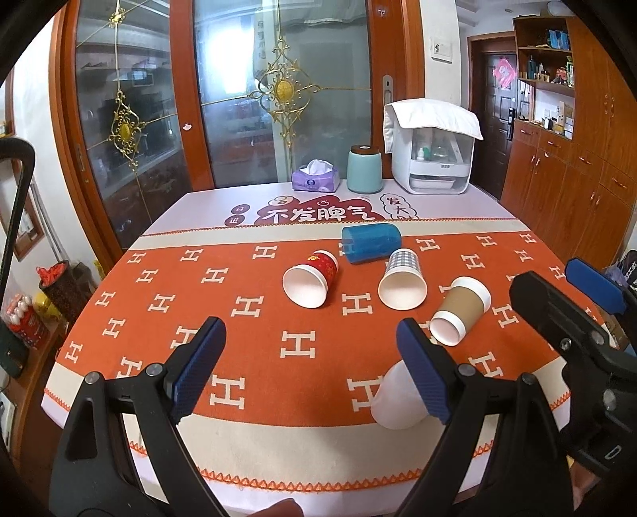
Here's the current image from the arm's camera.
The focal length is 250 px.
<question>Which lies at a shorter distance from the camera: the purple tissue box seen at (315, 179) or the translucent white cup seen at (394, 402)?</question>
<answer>The translucent white cup.</answer>
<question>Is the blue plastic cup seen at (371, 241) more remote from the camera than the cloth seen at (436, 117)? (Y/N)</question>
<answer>N.</answer>
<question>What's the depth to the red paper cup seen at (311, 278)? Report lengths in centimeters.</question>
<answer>35.8 centimetres.</answer>
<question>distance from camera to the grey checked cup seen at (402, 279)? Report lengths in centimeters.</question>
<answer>34.3 centimetres.</answer>
